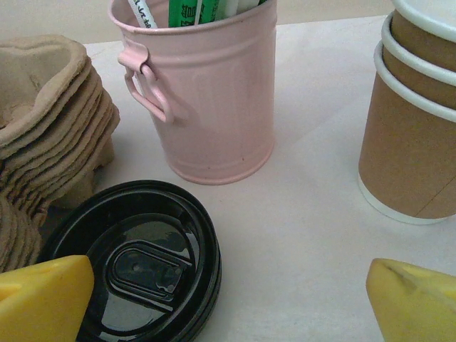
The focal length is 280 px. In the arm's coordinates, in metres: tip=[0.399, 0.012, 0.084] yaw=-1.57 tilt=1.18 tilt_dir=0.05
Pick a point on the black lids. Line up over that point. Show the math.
Black lids: pixel (142, 263)
Where the gripper would land: (243, 322)
Gap right in the image ~ -0.052 m
Gap up in the image ~ 0.023 m
Image right, in the arm's axes = (cos(yaw), sin(yaw)) = (cos(-1.57), sin(-1.57)) = (0.001, -1.000)
Image up, in the arm's axes = (-sin(yaw), cos(yaw)) = (1.000, 0.001)
Move = gap right * image right + gap up * image up = -0.052 * (0.001, -1.000) + 0.023 * (1.000, 0.001) = (0.023, 0.052) m
New position = tip + move = (0.399, 0.012) + (0.023, 0.052) = (0.422, 0.064) m
Distance to move = sqrt(0.023**2 + 0.052**2) = 0.057 m
Lined up before moving (within 0.02 m)? 0.057 >= 0.02, so no
